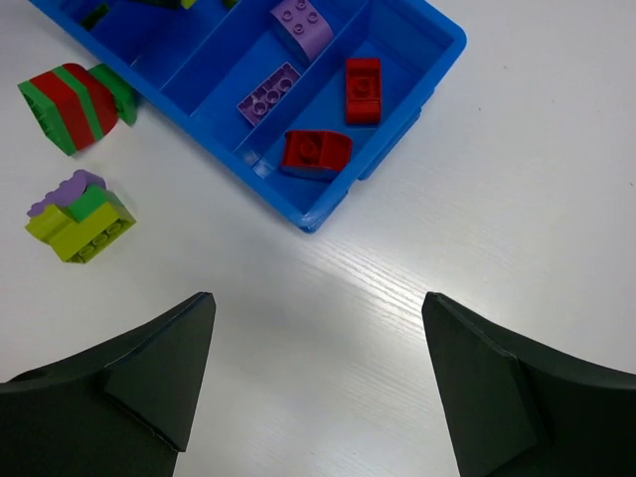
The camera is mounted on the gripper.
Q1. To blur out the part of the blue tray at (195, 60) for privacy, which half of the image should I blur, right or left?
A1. left

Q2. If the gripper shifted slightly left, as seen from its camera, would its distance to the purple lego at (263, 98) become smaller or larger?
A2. smaller

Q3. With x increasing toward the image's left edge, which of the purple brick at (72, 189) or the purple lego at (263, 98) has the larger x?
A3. the purple brick

